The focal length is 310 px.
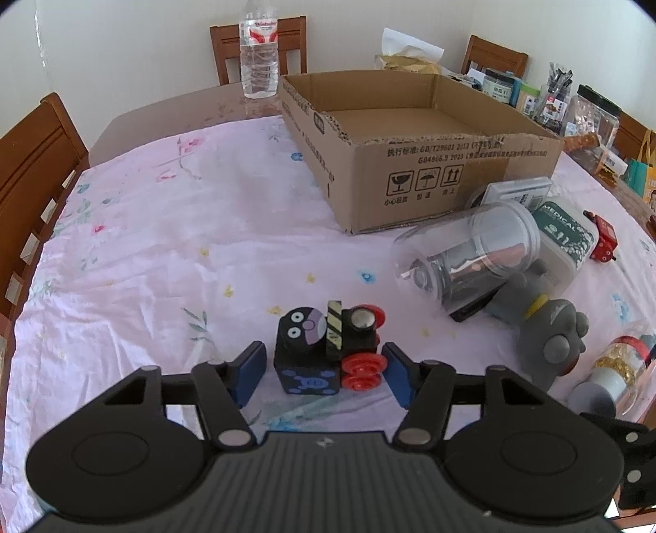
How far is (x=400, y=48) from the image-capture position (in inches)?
19.37

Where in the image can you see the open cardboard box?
(410,135)

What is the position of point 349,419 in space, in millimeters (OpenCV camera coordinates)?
(13, 74, 144)

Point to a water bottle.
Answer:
(259, 58)

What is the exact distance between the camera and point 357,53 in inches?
45.02

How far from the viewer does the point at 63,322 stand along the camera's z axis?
0.168 meters

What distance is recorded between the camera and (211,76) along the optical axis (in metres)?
1.010

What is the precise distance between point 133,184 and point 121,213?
0.057 meters

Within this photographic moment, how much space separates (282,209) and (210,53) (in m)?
1.167

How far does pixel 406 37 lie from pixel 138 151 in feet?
1.761

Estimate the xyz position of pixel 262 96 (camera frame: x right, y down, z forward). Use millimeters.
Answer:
(-111, -319, 471)

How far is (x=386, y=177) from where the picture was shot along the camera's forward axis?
7.71 inches

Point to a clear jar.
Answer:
(472, 254)

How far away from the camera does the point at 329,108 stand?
14.89 inches

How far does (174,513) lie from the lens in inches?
1.36

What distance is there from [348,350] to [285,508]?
0.081 meters

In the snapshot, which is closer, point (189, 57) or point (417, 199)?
point (417, 199)

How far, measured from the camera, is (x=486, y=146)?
0.202 meters

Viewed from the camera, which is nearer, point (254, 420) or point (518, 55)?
point (254, 420)

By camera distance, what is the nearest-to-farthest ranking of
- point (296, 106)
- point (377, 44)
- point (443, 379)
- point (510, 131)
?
point (443, 379) < point (296, 106) < point (510, 131) < point (377, 44)
